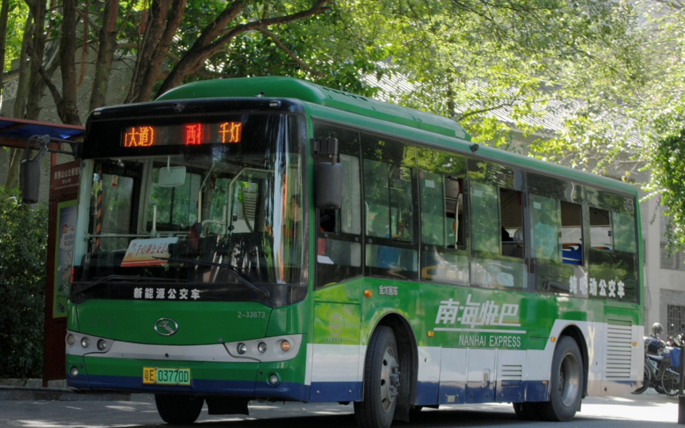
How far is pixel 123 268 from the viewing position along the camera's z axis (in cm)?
1044

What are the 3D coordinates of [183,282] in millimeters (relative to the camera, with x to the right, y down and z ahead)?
(-1440, 617, 10153)

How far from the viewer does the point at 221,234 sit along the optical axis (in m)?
10.0

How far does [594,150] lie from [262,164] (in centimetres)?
2576

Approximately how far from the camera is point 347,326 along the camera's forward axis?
10.6 meters

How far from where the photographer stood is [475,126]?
30.0 m

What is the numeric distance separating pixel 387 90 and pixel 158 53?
1562 centimetres

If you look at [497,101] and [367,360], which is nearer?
[367,360]

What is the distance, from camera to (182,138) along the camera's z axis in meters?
10.5

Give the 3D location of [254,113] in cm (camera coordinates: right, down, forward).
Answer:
(-80, -91, 1027)

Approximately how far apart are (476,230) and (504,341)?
4.92 ft

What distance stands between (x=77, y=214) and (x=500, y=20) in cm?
1166

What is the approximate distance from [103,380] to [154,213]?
1.64 meters

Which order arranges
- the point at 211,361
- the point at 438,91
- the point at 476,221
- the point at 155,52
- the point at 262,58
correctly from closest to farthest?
the point at 211,361 < the point at 476,221 < the point at 155,52 < the point at 262,58 < the point at 438,91

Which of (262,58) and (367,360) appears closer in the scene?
(367,360)

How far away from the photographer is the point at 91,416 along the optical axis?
1317 centimetres

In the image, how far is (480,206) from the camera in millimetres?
13061

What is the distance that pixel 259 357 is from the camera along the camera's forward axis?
392 inches

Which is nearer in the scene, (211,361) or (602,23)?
(211,361)

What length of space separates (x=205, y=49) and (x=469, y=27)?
5283 mm

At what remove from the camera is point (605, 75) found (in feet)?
70.6

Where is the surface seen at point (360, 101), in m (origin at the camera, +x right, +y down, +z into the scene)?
(0.19, -1.17, 11.67)

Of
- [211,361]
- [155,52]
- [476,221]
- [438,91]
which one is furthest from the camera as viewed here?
[438,91]
